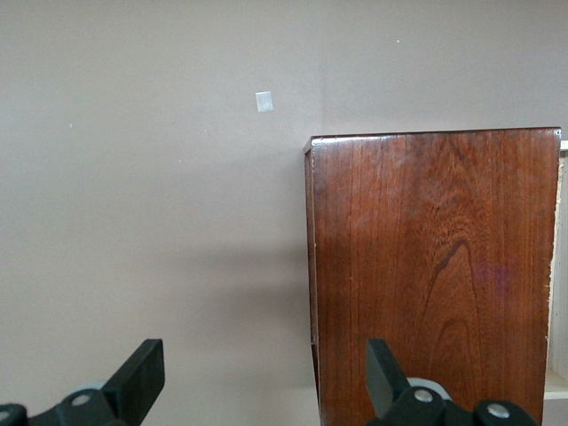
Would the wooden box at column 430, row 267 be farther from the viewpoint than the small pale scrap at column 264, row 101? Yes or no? no
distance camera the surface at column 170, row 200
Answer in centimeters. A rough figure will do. Depth: 57 centimeters.
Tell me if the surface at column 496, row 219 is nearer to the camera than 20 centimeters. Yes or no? no
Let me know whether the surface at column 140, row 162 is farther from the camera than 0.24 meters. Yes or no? yes
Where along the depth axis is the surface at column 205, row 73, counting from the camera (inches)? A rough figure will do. Depth: 21 inches.
